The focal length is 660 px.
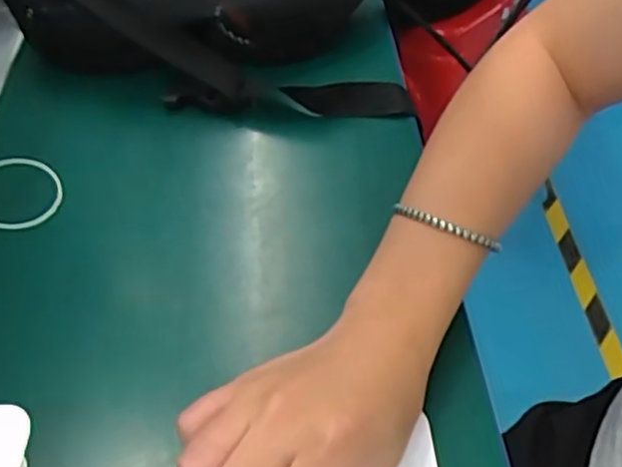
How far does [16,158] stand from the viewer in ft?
1.398

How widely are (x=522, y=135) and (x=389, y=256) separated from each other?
0.102 m

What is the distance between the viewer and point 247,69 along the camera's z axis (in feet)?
1.547

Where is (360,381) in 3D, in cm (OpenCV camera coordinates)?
(2.1, 6.2, 27.9)

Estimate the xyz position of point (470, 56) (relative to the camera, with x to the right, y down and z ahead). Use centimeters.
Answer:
(24.4, -27.0, 99.0)

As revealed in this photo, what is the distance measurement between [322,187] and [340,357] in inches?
6.07

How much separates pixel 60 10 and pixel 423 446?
36.8 centimetres

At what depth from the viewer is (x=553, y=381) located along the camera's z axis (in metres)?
1.187

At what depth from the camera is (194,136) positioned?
1.482 feet

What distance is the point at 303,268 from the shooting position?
381 mm

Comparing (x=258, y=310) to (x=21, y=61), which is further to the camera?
(x=21, y=61)

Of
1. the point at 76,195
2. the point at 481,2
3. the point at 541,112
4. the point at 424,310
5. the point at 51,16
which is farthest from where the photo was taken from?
the point at 481,2

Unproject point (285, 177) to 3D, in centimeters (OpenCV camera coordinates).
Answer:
(-1.6, -3.7, 42.7)

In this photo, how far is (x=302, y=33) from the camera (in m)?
0.484

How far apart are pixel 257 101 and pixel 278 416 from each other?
25.3 centimetres

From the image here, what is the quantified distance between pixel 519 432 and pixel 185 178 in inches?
12.03

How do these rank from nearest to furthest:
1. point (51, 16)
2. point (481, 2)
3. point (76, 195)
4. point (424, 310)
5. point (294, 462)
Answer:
point (294, 462) → point (424, 310) → point (76, 195) → point (51, 16) → point (481, 2)

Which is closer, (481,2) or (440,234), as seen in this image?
(440,234)

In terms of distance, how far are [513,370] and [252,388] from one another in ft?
3.257

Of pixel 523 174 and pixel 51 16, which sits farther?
pixel 51 16

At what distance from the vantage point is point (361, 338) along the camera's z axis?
0.304 m

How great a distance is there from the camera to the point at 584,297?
1216 millimetres

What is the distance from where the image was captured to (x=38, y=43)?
47.6 centimetres
